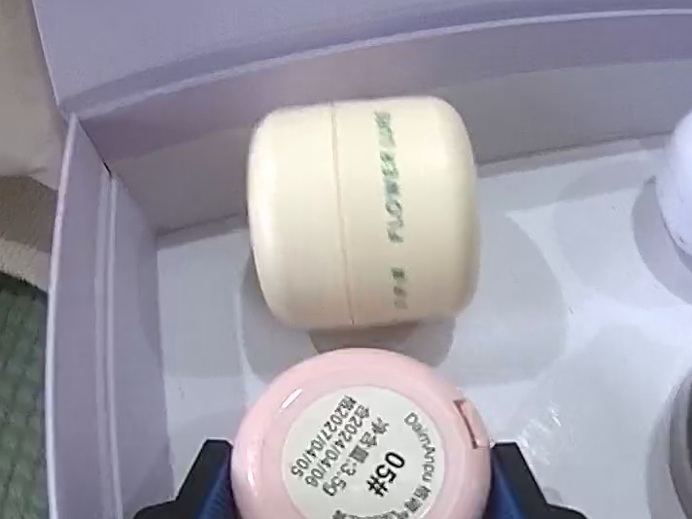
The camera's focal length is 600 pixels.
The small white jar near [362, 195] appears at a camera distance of 11.4cm.
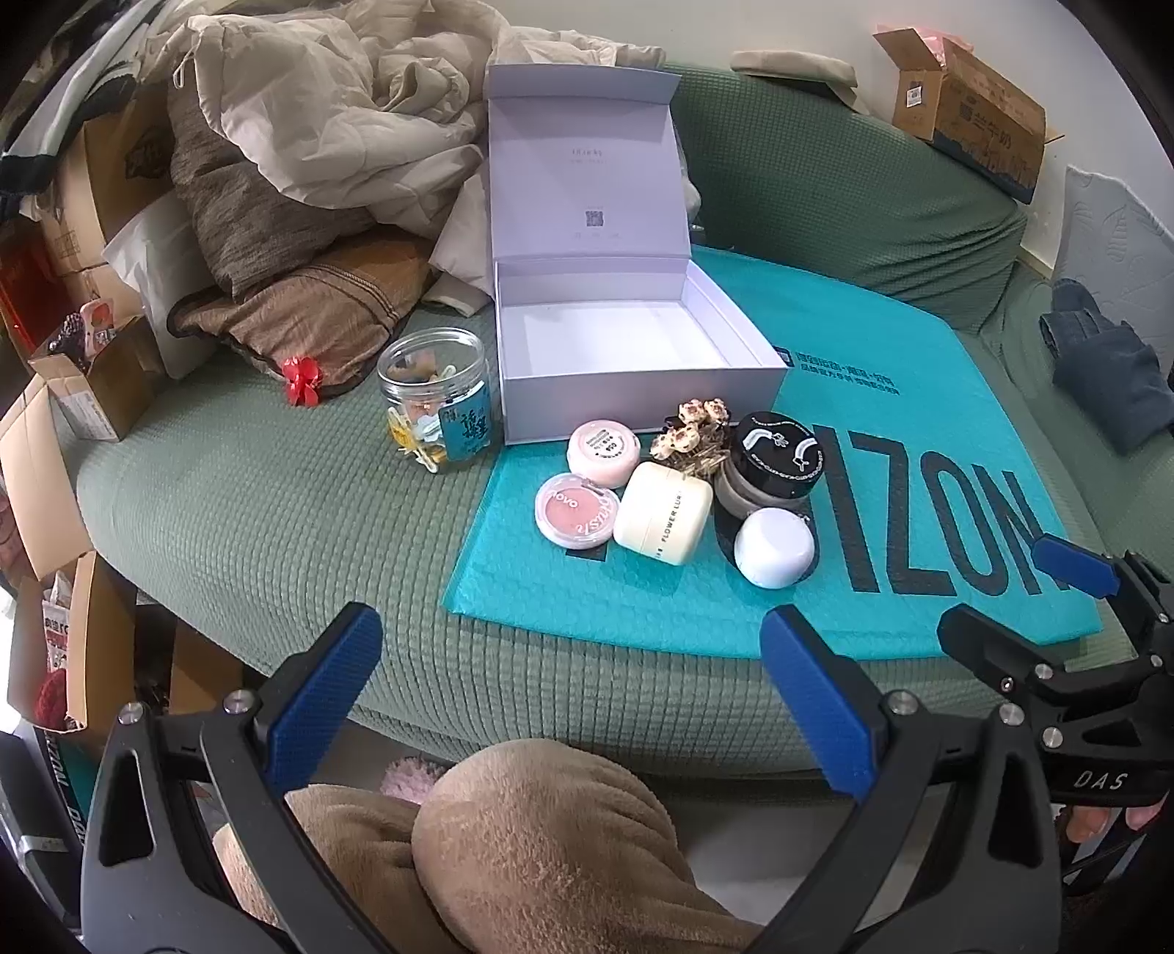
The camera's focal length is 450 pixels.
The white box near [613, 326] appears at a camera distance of 43.9cm.
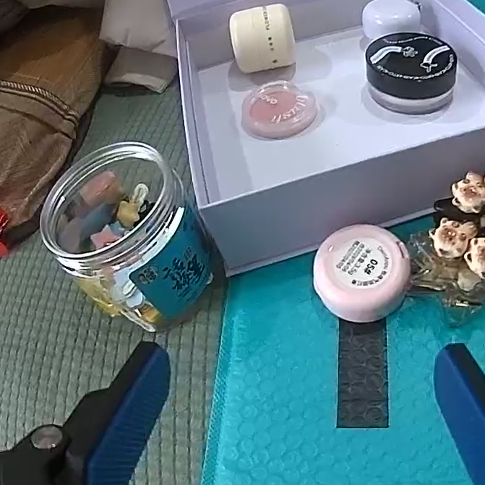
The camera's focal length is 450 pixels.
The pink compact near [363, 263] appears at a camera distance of 21.5cm.
